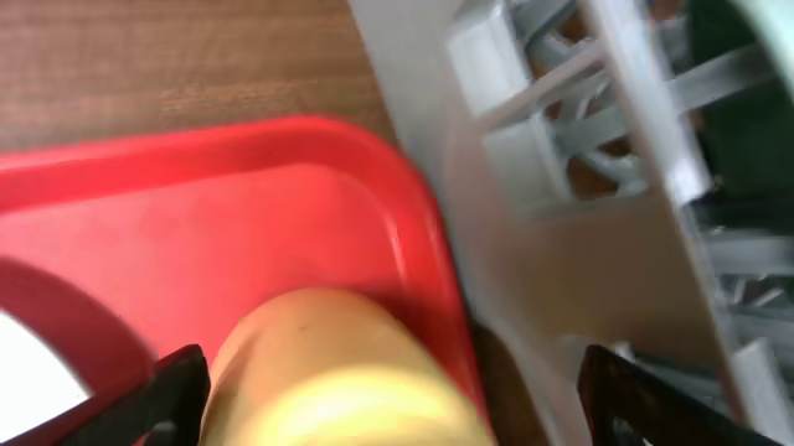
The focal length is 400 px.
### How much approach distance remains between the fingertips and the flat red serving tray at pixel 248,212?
The flat red serving tray at pixel 248,212 is 0.063 m ahead.

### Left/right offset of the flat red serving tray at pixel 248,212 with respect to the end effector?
Close to 0.054 m to the left.

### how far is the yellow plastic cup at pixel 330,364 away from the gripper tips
0.025 m in a straight line.

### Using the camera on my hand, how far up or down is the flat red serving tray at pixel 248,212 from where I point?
Roughly 0.011 m up.

